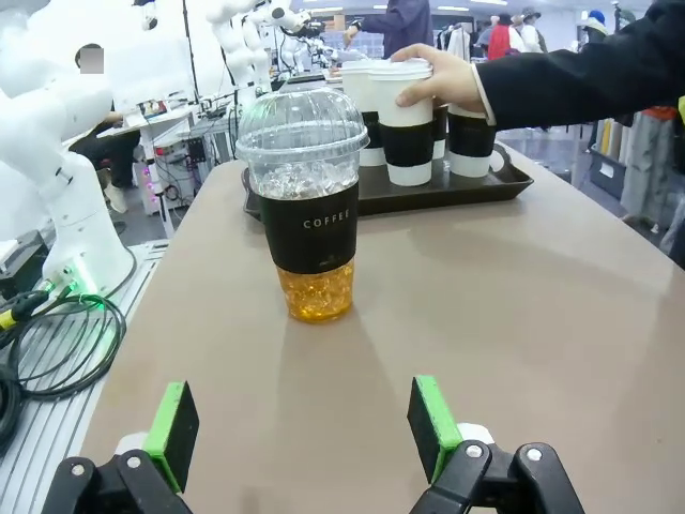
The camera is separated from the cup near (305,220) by 254 mm.
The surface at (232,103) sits 2213 mm from the camera.
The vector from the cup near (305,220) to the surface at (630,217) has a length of 2832 mm.
